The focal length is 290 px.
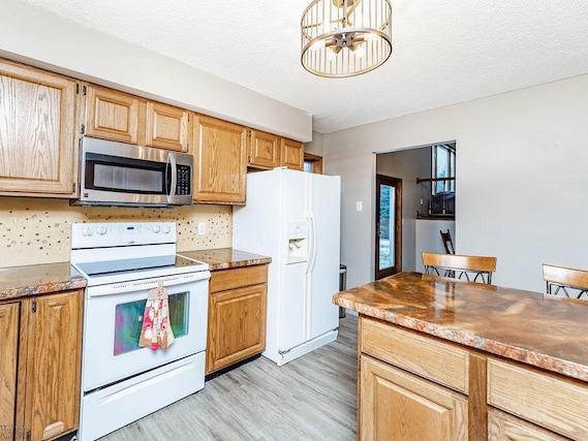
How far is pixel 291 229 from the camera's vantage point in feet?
8.46

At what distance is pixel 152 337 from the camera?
1.82 meters

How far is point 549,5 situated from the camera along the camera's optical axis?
159 centimetres

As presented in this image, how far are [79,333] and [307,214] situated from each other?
1.84 m

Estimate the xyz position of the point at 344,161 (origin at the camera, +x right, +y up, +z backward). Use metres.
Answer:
(0.70, 0.81, -3.98)

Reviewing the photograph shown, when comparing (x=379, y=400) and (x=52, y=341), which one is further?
(x=52, y=341)

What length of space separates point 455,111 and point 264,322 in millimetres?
2858

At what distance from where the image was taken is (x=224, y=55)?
7.11 ft

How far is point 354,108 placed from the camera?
126 inches

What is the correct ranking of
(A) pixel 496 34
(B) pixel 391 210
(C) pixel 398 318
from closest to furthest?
(C) pixel 398 318 < (A) pixel 496 34 < (B) pixel 391 210

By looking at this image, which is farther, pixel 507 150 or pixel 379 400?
pixel 507 150

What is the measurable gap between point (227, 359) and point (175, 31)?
7.95 ft

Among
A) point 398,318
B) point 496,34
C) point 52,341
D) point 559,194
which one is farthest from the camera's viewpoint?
point 559,194

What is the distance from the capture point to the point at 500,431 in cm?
92

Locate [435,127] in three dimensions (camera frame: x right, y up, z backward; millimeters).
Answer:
(1538, 1008, -3126)

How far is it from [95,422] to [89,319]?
603mm

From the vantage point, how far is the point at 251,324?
2.52 metres

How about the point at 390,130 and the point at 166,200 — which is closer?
the point at 166,200

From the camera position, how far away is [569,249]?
7.79 feet

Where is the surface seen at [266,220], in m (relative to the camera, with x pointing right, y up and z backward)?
(-0.25, 0.00, -2.66)

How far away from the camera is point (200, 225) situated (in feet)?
9.39

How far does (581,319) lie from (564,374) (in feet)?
1.51

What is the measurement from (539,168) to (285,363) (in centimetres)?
281
